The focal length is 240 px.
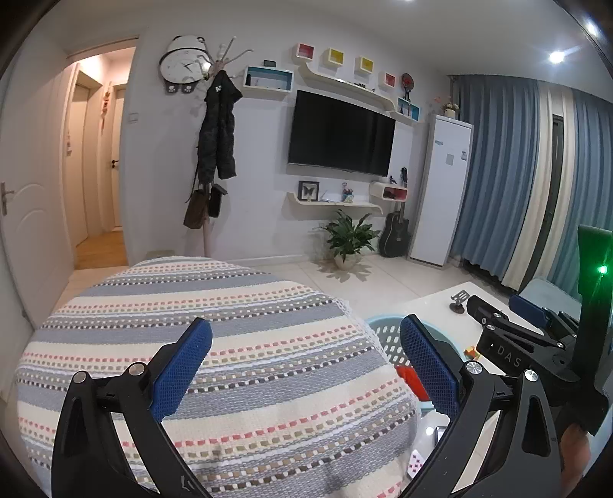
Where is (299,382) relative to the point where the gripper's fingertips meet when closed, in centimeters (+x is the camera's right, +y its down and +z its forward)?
(-0.8, 12.6, 13.1)

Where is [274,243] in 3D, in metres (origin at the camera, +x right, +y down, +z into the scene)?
(-0.277, -0.085, 2.071)

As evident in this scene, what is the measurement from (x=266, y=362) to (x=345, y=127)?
2015 mm

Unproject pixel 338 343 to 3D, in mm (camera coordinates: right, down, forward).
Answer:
(48, 136, 335)

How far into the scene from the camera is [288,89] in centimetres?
151.1

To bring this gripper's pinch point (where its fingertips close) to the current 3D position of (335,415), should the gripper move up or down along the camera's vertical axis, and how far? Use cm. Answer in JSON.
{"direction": "down", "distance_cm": 15.1}

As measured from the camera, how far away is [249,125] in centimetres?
157.5

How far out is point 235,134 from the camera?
61.30 inches

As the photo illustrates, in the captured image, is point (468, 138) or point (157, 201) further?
point (468, 138)

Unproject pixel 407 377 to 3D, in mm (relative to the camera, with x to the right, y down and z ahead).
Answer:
(244, 299, 472)

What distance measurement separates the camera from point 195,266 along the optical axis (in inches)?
18.46

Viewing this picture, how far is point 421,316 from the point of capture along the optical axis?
0.940 metres

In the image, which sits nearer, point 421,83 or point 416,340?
point 416,340

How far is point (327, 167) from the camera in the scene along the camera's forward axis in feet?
6.332

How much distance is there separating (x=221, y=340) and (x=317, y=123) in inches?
73.03

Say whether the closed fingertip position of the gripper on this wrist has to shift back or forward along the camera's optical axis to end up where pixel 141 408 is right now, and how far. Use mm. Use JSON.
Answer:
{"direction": "back", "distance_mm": 86}

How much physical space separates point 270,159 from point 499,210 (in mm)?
2378

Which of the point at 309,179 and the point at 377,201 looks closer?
the point at 309,179

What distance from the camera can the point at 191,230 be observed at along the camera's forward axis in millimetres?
1705

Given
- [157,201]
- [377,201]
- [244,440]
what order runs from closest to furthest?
[244,440] < [157,201] < [377,201]

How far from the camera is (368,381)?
27.3cm

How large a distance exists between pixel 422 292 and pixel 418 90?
2.238 meters

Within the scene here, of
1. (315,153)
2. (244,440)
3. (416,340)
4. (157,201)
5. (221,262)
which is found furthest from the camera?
(315,153)

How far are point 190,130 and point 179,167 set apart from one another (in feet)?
0.948

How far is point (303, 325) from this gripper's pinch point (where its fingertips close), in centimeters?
24.4

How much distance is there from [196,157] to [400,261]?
7.454 ft

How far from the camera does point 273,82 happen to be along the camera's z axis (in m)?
1.468
